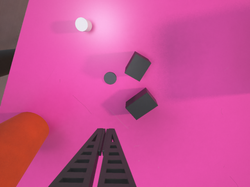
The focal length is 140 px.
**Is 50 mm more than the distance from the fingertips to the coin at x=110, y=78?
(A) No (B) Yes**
A

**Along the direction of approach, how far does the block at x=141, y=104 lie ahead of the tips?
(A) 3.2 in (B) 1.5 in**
A

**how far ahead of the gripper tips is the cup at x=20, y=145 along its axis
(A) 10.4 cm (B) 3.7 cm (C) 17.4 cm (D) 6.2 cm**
B

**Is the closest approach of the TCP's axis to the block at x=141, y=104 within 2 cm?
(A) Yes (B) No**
B

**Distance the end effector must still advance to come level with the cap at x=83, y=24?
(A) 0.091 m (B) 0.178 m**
A

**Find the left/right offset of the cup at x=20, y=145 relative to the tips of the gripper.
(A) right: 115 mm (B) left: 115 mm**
B

